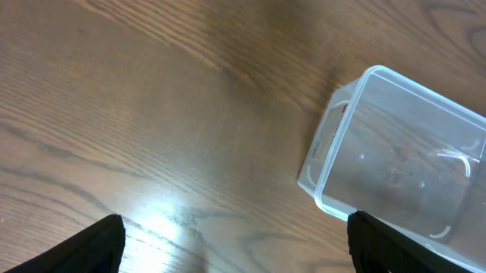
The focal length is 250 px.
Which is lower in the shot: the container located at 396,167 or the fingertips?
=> the fingertips
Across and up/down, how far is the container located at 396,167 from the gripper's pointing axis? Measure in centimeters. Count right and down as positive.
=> (24.6, 14.7)
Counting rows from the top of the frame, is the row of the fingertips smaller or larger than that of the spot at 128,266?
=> smaller
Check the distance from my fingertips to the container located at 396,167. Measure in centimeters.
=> 39.0
